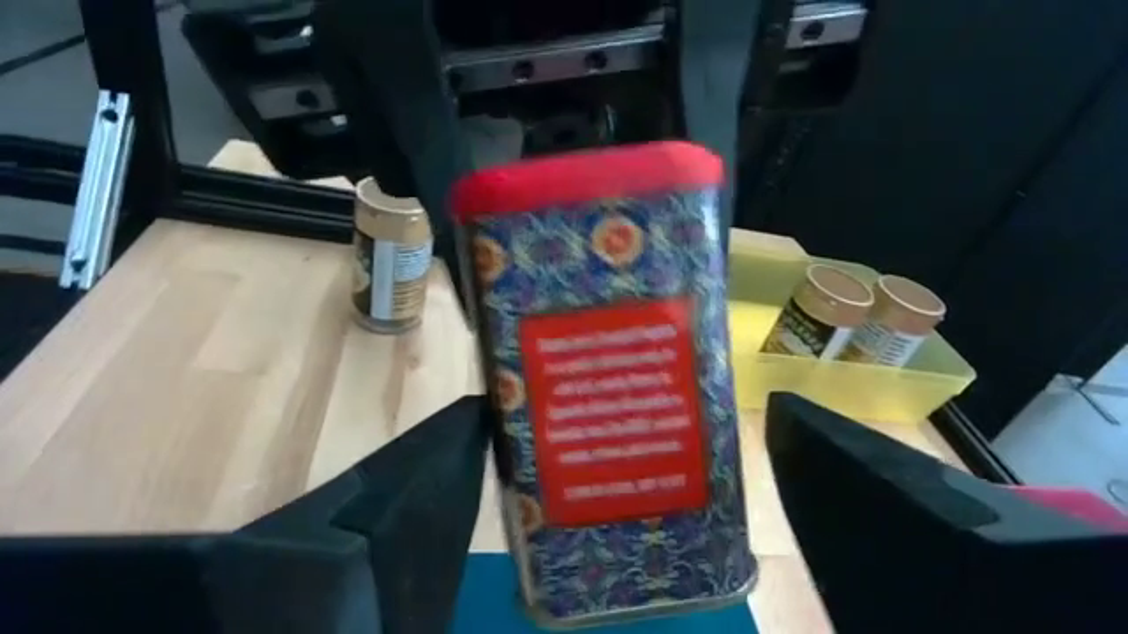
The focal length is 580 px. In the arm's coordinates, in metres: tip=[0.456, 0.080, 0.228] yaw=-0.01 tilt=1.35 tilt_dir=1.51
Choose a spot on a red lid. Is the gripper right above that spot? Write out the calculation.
Red lid: at (631, 169)
Going straight down, the gripper lands at: (623, 416)
Gap right in the picture ≈ -0.008 m
Gap up in the picture ≈ 0.011 m
Picture right, in the arm's axes = (cos(yaw), sin(yaw)) = (cos(-0.01), sin(-0.01)) = (1.000, -0.010)
Picture up, in the arm's axes = (-sin(yaw), cos(yaw)) = (0.010, 1.000)
Move = gap right · picture right + gap up · picture up = -0.008 · (1.000, -0.010) + 0.011 · (0.010, 1.000) = (-0.008, 0.011) m
New position = tip + move = (0.456, 0.080) + (-0.008, 0.011) = (0.448, 0.091) m
Distance to move = √((-0.008)² + 0.011²) = 0.014 m
Lined up (within 0.02 m)? 0.014 < 0.02, so yes
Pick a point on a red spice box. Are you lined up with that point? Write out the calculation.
Red spice box: at (589, 222)
Going straight down, the gripper lands at: (623, 416)
Gap right in the picture ≈ -0.014 m
Gap up in the picture ≈ 0.006 m
Picture right, in the arm's axes = (cos(yaw), sin(yaw)) = (cos(-0.01), sin(-0.01)) = (1.000, -0.010)
Picture up, in the arm's axes = (-sin(yaw), cos(yaw)) = (0.010, 1.000)
Move = gap right · picture right + gap up · picture up = -0.014 · (1.000, -0.010) + 0.006 · (0.010, 1.000) = (-0.014, 0.006) m
New position = tip + move = (0.456, 0.080) + (-0.014, 0.006) = (0.442, 0.086) m
Distance to move = √((-0.014)² + 0.006²) = 0.015 m
Lined up (within 0.02 m)? 0.015 < 0.02, so yes
